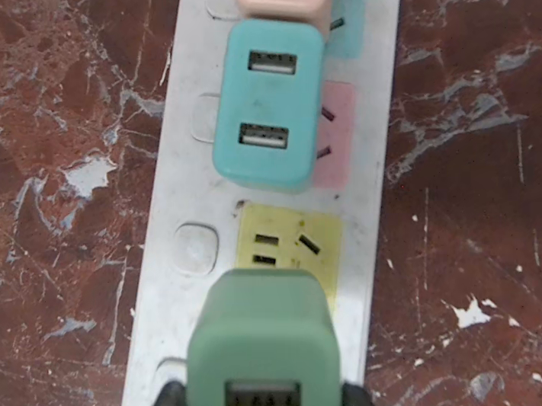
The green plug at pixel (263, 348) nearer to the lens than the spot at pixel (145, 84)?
yes

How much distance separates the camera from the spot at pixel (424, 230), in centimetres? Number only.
20.3

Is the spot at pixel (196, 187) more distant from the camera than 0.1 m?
yes

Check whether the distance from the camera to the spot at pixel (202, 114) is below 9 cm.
no

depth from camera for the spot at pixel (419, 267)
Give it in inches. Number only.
8.0

